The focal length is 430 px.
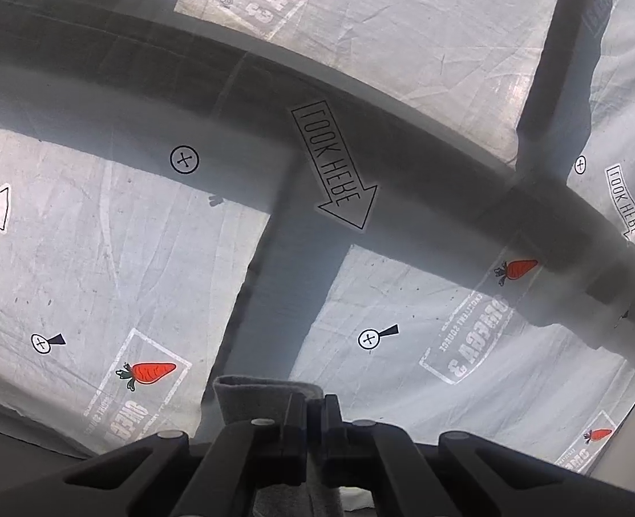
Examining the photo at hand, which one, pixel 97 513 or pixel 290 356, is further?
pixel 290 356

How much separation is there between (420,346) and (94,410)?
0.43 meters

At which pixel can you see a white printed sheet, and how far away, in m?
[100, 230], 0.404 m

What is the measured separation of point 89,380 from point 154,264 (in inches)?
6.78

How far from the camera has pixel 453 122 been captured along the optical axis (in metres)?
0.46

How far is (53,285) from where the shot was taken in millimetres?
408

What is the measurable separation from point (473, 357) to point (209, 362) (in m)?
0.35

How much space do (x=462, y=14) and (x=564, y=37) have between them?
17.1cm

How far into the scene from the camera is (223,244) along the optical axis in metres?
0.43

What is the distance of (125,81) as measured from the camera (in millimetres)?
367

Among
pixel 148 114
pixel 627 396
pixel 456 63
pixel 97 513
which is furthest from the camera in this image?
pixel 627 396

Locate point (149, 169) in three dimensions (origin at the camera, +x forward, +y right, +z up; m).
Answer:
(0.397, -0.166, 0.091)

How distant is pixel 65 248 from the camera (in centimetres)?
40.1

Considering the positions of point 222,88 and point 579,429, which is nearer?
point 222,88

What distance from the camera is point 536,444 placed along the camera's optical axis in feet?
2.21

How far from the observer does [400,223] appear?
0.47 m

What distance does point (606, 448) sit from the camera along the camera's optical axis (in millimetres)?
733

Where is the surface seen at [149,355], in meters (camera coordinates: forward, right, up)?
(0.453, -0.193, -0.108)
